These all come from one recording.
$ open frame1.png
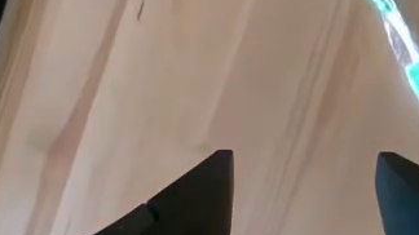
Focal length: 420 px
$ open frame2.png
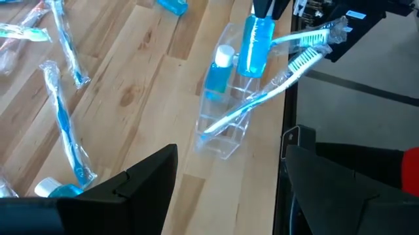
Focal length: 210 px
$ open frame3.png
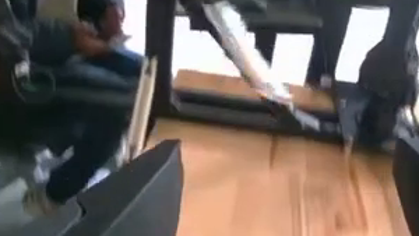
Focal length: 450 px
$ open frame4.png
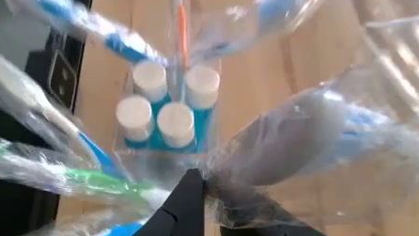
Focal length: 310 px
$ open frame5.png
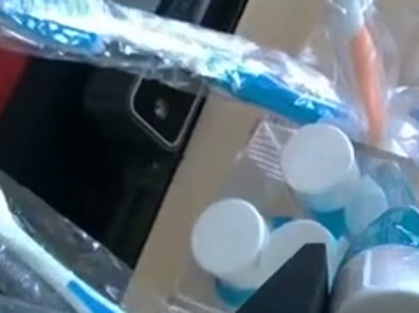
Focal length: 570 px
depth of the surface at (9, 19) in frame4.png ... 142 cm
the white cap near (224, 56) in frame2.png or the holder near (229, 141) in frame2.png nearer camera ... the white cap
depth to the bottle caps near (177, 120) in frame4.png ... 18 cm
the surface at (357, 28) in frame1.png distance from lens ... 25 cm
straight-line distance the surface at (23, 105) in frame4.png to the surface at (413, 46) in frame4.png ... 38 cm
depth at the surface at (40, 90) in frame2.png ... 32 cm
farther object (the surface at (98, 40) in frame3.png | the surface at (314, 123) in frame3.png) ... the surface at (98, 40) in frame3.png
